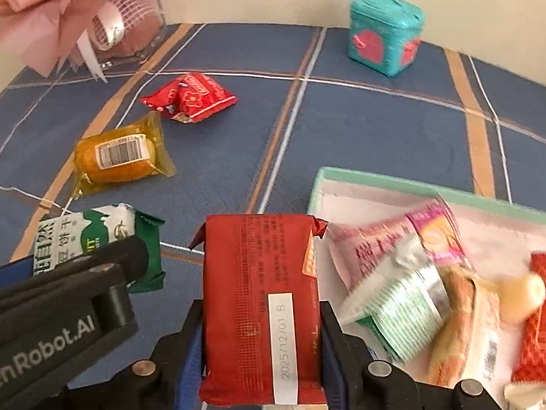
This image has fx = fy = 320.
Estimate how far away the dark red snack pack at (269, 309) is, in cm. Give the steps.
Physical size ≈ 3.8 cm
Edges: (203, 310), (318, 309)
Size in pixels = √((318 − 203)² + (310 − 309)²) = 115 px
Distance = focal length × physical size ÷ size in pixels = 320 × 3.8 ÷ 115 = 10.6 cm
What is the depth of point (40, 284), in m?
0.067
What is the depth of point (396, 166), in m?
0.266
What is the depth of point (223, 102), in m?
0.314
